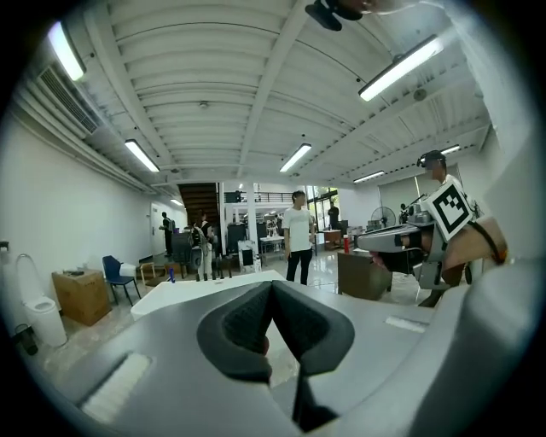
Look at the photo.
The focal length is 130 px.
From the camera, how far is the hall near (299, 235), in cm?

The hall near (299, 235) sits about 181cm away.

